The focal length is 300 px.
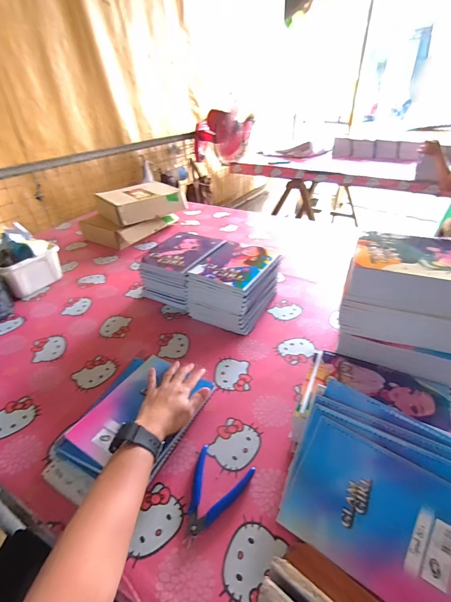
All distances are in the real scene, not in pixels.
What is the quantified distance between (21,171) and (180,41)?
51.72 inches

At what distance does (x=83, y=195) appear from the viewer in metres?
1.474

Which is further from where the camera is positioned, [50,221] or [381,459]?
[50,221]

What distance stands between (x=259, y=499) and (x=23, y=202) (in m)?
1.392

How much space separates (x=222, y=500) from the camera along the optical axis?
1.382ft

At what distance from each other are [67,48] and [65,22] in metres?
0.097

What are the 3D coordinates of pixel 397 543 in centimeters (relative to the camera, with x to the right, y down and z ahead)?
(20.3, 28.6, 35.9)

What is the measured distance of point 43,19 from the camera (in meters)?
1.235

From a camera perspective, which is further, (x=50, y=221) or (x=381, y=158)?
(x=381, y=158)

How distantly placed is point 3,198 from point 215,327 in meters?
1.046

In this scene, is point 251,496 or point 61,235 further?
point 61,235

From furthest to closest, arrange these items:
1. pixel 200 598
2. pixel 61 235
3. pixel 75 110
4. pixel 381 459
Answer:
pixel 75 110 > pixel 61 235 > pixel 381 459 > pixel 200 598

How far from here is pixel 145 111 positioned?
1728 mm

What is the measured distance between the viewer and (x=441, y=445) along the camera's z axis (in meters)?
0.392

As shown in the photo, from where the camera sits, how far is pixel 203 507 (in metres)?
0.411

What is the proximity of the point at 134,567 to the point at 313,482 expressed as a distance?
0.244 metres

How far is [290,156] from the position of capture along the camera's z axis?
91.26 inches

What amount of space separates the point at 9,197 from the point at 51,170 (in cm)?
20.8

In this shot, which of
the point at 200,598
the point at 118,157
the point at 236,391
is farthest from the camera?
the point at 118,157

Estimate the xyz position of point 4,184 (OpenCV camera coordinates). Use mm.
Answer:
(-840, -443, 1157)

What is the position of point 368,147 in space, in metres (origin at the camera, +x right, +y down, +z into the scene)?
(1.099, -1.183, 2.341)

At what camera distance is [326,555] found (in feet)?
1.208

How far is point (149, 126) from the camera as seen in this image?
1.772 m
